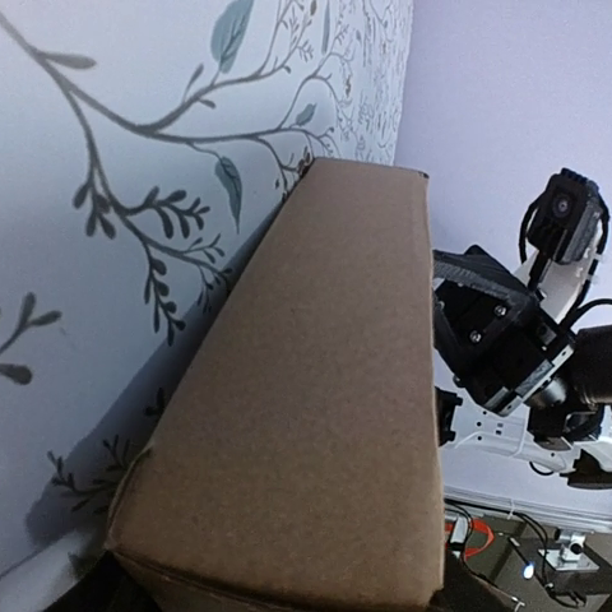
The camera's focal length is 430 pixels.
Q1. Needed: the hand-frame displacement taking the fingertips to the box at (283, 487). Use millimeters.
A1. Head 1 mm to the right, 29 mm up and 13 mm back.

